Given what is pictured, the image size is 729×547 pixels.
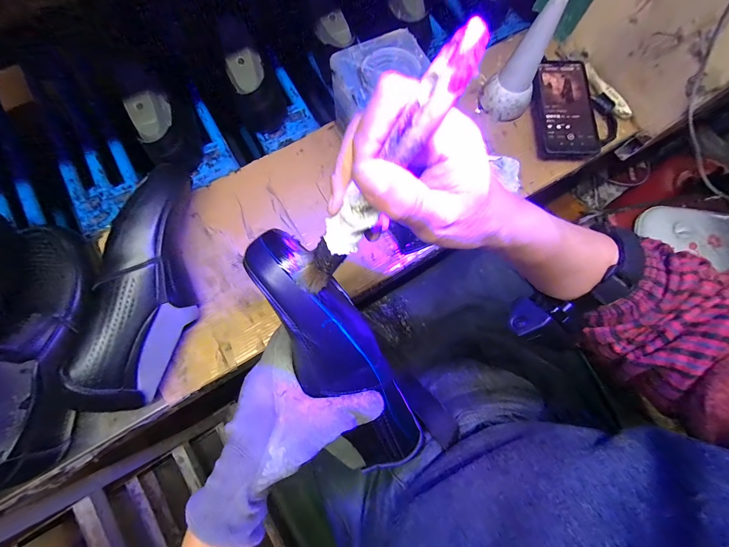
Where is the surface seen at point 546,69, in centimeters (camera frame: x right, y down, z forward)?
(26.5, -29.8, 44.9)

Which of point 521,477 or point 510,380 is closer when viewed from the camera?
point 521,477

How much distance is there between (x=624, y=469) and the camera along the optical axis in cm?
20.0

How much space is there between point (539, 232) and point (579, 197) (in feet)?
2.603

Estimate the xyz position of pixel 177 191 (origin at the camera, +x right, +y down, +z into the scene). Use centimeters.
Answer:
(-22.3, -9.7, 36.6)

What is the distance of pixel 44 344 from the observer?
1.045 ft

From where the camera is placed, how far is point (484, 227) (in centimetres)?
17.6

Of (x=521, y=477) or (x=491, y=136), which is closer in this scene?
(x=521, y=477)

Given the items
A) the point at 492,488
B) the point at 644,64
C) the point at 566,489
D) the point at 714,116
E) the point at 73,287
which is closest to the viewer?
the point at 566,489

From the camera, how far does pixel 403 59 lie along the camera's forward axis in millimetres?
333

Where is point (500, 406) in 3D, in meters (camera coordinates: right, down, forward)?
(0.164, 0.160, 0.370)

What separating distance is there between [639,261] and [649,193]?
0.999 metres

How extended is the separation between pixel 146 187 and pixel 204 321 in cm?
16.3

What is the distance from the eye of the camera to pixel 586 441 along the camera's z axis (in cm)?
22.6

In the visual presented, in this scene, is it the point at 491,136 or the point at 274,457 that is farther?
the point at 491,136

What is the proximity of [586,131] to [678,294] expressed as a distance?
0.298 m

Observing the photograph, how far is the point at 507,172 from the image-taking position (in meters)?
0.409

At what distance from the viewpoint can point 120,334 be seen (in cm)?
30.9

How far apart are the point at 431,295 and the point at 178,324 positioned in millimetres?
380

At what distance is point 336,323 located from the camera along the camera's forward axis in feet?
0.689

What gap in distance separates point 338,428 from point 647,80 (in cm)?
58.4

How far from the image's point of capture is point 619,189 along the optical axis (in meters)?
0.822

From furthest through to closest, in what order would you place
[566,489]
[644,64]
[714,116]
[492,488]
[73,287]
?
[714,116], [644,64], [73,287], [492,488], [566,489]
